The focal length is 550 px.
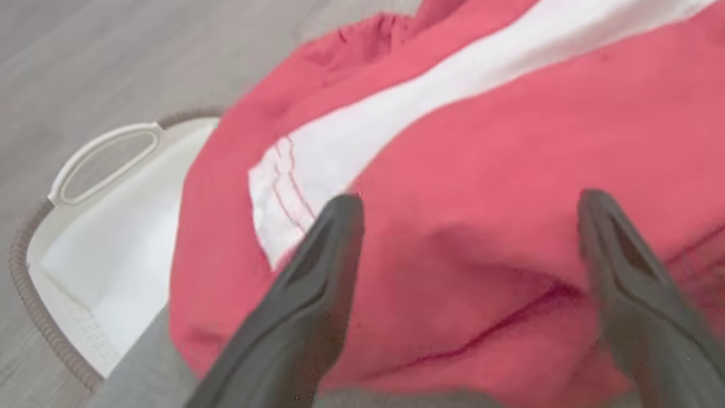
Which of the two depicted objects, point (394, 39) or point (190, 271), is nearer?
point (190, 271)

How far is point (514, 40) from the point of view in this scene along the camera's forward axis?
0.149 metres

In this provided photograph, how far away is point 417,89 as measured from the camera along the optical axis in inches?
5.97

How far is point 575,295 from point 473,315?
0.021 metres

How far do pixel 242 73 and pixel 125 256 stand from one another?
39.7 centimetres

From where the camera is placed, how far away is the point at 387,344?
11.0 centimetres

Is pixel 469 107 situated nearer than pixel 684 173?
No

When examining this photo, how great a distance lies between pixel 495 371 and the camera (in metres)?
0.102

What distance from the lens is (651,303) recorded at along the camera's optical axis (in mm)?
72

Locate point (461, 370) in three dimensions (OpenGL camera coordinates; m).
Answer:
(0.019, -0.032, -0.105)

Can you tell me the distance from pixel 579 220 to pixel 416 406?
72 millimetres

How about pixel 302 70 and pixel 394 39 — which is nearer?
pixel 394 39

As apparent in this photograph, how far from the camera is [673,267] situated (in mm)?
97

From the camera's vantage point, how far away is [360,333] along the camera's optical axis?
0.367ft

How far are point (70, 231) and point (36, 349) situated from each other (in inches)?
6.47

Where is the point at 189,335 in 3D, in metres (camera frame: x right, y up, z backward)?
(-0.049, -0.038, -0.173)

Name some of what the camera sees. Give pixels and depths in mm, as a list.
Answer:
- white basket [111,239]: 589 mm

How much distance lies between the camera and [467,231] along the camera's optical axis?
10.2 cm
